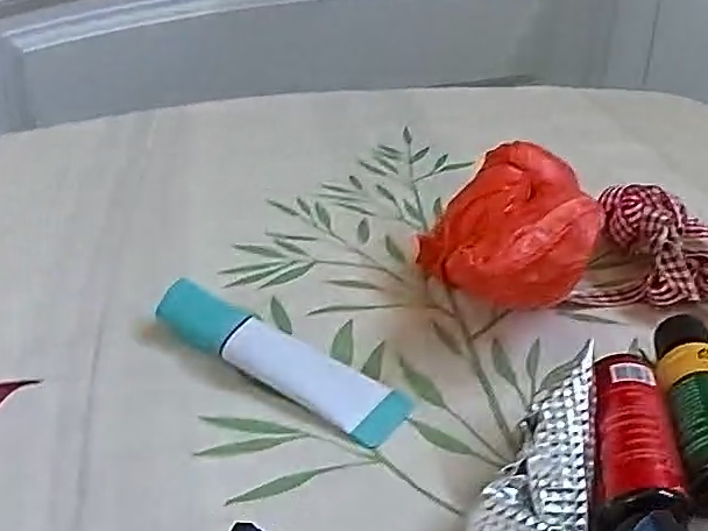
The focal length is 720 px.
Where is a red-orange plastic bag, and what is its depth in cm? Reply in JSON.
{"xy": [508, 228], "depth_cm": 21.5}
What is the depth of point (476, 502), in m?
0.171
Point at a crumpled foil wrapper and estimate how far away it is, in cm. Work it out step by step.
Location: (529, 508)
Opposite edges: (501, 475), (589, 527)
Size in pixels = sqrt((589 - 501)**2 + (527 - 475)**2) = 102 px
Physical size ~ 2.5 cm
Depth = focal length * physical size / size in pixels = 720 * 2.5 / 102 = 17.6 cm
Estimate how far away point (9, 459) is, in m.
0.179
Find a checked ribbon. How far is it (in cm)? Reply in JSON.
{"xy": [668, 257], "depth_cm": 26.2}
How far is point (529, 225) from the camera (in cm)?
21.3
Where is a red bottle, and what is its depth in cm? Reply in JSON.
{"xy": [636, 432], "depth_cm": 18.0}
